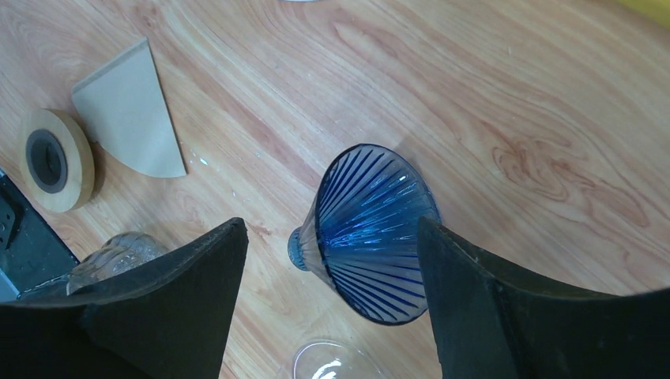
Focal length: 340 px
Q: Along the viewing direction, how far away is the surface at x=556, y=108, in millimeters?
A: The surface at x=556, y=108 sits about 178 millimeters away.
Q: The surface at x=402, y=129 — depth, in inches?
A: The surface at x=402, y=129 sits about 8.3 inches away.
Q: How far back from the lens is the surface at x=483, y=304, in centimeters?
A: About 8.2 centimeters.
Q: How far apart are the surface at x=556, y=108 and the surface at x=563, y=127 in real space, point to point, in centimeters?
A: Looks like 1.1 centimeters.
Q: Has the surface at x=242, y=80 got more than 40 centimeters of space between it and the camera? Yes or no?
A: No.
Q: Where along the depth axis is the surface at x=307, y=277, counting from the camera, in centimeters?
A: It's about 25.9 centimeters away.
